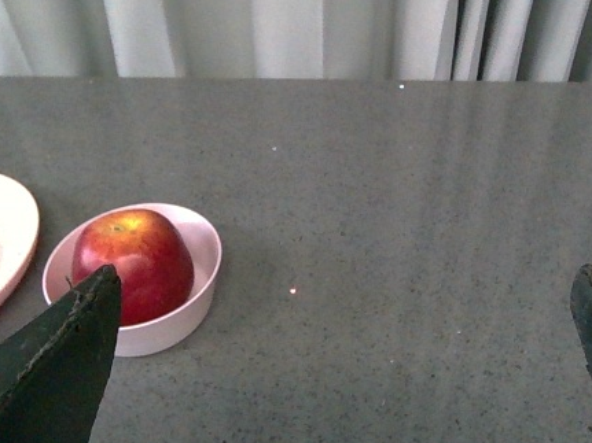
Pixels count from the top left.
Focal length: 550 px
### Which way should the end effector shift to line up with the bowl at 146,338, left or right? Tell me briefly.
Going by the photo, left.

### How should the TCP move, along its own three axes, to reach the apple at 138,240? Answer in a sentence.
Shift 113 mm to the left, 150 mm down and 199 mm forward.

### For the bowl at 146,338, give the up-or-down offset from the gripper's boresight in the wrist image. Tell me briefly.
Moving 195 mm down aligns it.

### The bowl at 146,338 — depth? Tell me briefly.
About 337 mm from the camera.

